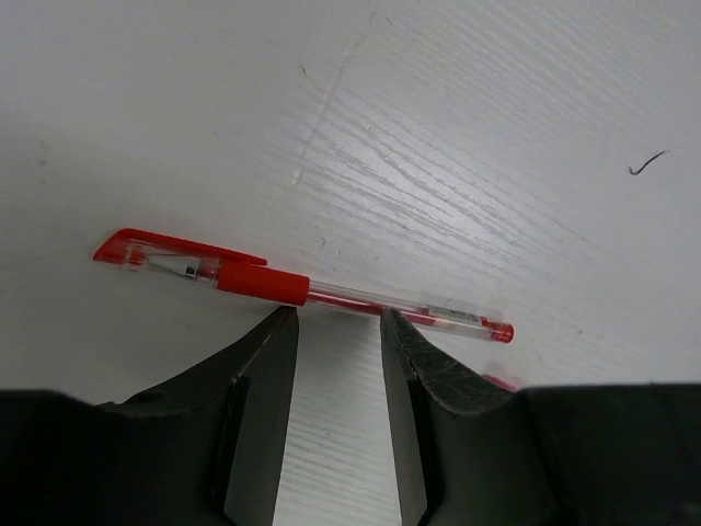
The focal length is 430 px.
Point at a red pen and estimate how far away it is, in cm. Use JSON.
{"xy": [230, 271], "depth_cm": 14.0}
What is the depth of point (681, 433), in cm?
3.2
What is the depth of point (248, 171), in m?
0.141
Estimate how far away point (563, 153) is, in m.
0.169
